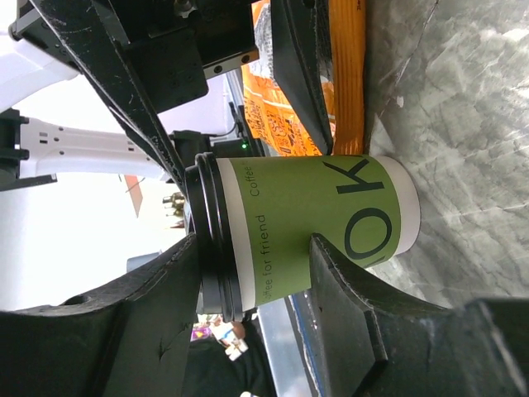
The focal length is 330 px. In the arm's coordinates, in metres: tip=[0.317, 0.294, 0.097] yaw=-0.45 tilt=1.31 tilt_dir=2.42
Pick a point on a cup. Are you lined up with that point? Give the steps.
Cup: pixel (258, 207)
Going straight down, the gripper lands at: (365, 217)
Offset right in the picture ≈ 0.000 m
Offset up in the picture ≈ 0.017 m
Picture right, in the arm's axes = (cos(yaw), sin(yaw)) = (cos(-0.45), sin(-0.45)) = (0.900, -0.435)
Picture up, in the arm's axes = (-sin(yaw), cos(yaw)) = (0.435, 0.900)
Move = offset right × picture right + offset up × picture up = 0.000 × (0.900, -0.435) + 0.017 × (0.435, 0.900) = (0.007, 0.015) m
Goal = tip + move = (0.317, 0.294) + (0.007, 0.015) = (0.324, 0.309) m
Distance to move = √(0.007² + 0.015²) = 0.017 m
Lined up (within 0.02 m)? 0.017 < 0.02, so yes
